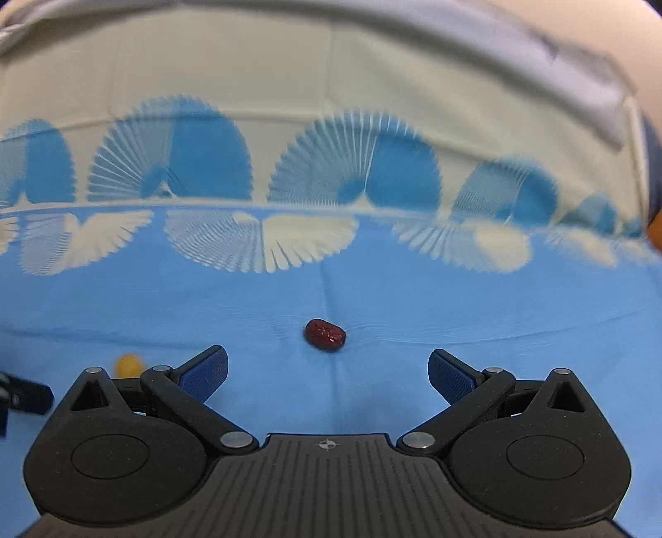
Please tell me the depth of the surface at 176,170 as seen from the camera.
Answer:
39.8 cm.
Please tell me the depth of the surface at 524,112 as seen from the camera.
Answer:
43.1 cm.
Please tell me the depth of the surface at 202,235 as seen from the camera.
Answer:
37.3 cm.
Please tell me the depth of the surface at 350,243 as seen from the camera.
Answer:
38.3 cm.
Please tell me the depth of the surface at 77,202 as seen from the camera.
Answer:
37.3 cm.
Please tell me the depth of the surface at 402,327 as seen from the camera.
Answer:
26.5 cm.
